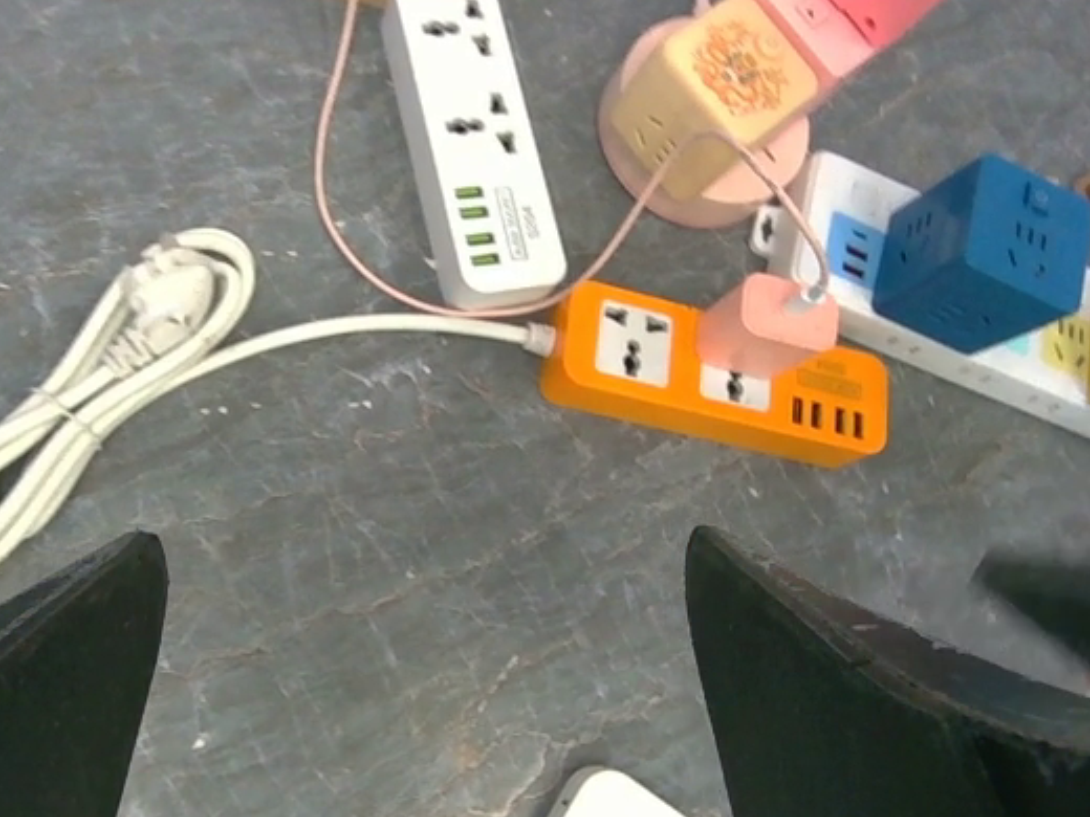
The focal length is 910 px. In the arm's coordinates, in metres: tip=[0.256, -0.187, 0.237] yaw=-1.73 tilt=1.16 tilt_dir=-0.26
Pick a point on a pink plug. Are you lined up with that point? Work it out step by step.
Pink plug: at (768, 332)
Going straight down, the gripper lands at: (295, 631)
Gap right in the picture ≈ 0.176 m
Gap up in the picture ≈ 0.113 m
Picture right, in the arm's axes = (cos(yaw), sin(yaw)) = (cos(-1.73), sin(-1.73)) = (-0.159, -0.987)
Picture up, in the arm's axes = (-sin(yaw), cos(yaw)) = (0.987, -0.159)
Move = gap right * picture right + gap up * picture up = 0.176 * (-0.159, -0.987) + 0.113 * (0.987, -0.159) = (0.084, -0.192) m
New position = tip + move = (0.256, -0.187) + (0.084, -0.192) = (0.340, -0.379) m
Length of the move = sqrt(0.084^2 + (-0.192)^2) = 0.210 m
Lined up (within 0.02 m)? 0.210 >= 0.02, so no
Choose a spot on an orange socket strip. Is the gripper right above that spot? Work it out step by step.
Orange socket strip: at (625, 373)
Going straight down, the gripper lands at: (295, 631)
Gap right in the picture ≈ 0.134 m
Gap up in the picture ≈ 0.108 m
Picture right, in the arm's axes = (cos(yaw), sin(yaw)) = (cos(-1.73), sin(-1.73)) = (-0.159, -0.987)
Picture up, in the arm's axes = (-sin(yaw), cos(yaw)) = (0.987, -0.159)
Move = gap right * picture right + gap up * picture up = 0.134 * (-0.159, -0.987) + 0.108 * (0.987, -0.159) = (0.085, -0.149) m
New position = tip + move = (0.256, -0.187) + (0.085, -0.149) = (0.341, -0.336) m
Length of the move = sqrt(0.085^2 + (-0.149)^2) = 0.172 m
Lined up (within 0.02 m)? 0.172 >= 0.02, so no
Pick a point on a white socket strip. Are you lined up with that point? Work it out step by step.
White socket strip: at (453, 65)
Going straight down, the gripper lands at: (295, 631)
Gap right in the picture ≈ 0.058 m
Gap up in the picture ≈ 0.245 m
Picture right, in the arm's axes = (cos(yaw), sin(yaw)) = (cos(-1.73), sin(-1.73)) = (-0.159, -0.987)
Picture up, in the arm's axes = (-sin(yaw), cos(yaw)) = (0.987, -0.159)
Move = gap right * picture right + gap up * picture up = 0.058 * (-0.159, -0.987) + 0.245 * (0.987, -0.159) = (0.233, -0.096) m
New position = tip + move = (0.256, -0.187) + (0.233, -0.096) = (0.489, -0.283) m
Length of the move = sqrt(0.233^2 + (-0.096)^2) = 0.252 m
Lined up (within 0.02 m)? 0.252 >= 0.02, so no
